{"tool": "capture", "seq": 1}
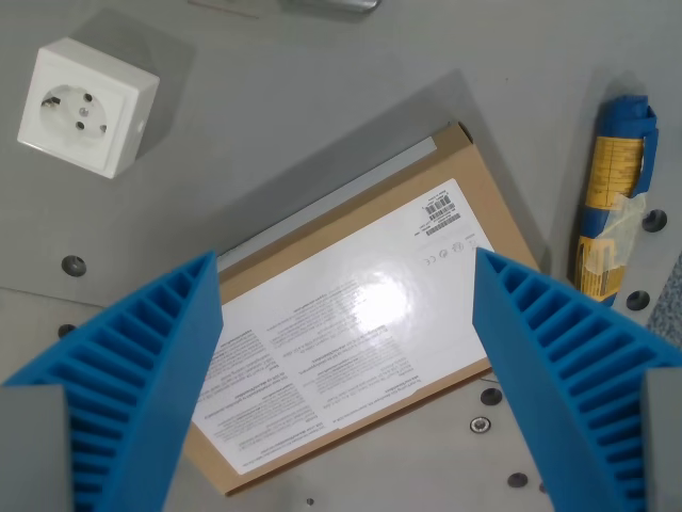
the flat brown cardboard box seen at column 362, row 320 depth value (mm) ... 439
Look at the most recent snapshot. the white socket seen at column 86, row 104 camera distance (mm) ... 407
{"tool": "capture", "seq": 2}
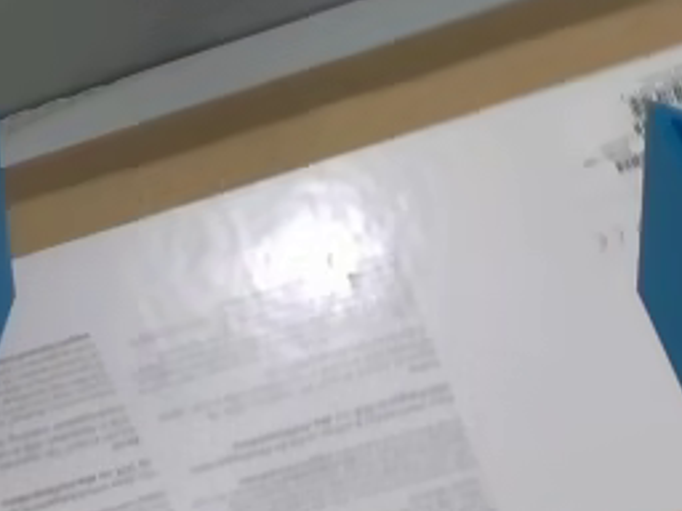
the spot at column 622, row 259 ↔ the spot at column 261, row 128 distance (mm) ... 93
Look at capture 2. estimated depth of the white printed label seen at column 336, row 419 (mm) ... 417
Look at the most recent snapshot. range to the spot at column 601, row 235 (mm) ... 391
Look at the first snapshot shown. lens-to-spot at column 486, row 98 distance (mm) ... 437
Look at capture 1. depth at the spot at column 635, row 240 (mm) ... 483
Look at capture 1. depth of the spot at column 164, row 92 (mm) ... 435
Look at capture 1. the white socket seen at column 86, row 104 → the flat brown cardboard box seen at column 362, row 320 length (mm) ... 225
